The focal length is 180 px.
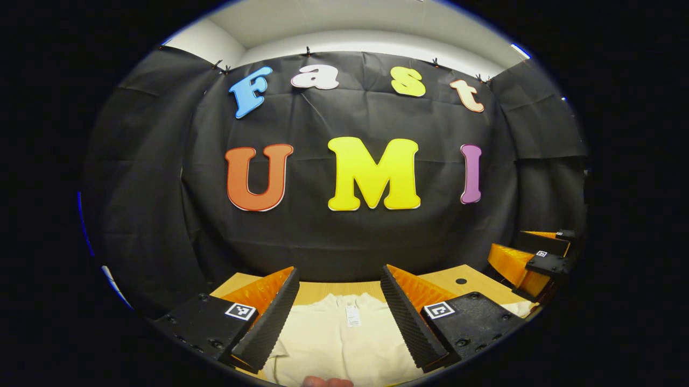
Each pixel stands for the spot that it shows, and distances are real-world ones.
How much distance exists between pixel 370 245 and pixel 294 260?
305mm

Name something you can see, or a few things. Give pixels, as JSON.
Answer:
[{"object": "cream garment", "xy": [344, 344]}]

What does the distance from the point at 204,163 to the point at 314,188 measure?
532mm

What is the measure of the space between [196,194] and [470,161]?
1246 mm

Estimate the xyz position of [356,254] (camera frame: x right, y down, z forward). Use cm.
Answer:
(5.2, 24.7, 61.8)

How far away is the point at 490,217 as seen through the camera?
633 millimetres

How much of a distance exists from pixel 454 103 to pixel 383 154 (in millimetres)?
533

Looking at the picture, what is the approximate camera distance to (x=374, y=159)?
0.608 metres

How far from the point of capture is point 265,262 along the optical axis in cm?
62.1

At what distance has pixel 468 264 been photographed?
64.2cm

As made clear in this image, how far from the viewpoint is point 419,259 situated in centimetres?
63.3

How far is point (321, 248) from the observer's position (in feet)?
2.025

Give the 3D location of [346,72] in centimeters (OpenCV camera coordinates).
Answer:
(1.6, -64.8, 59.3)

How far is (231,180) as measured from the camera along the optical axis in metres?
0.609

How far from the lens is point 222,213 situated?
1.970 ft
